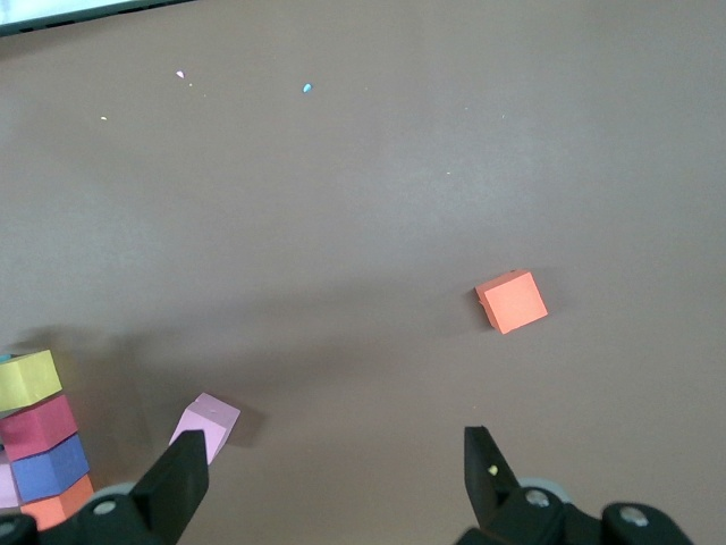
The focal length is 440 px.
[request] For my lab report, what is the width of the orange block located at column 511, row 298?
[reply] about 6.8cm
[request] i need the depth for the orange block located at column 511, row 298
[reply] about 54.2cm
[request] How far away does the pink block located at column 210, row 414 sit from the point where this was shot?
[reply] about 59.3cm
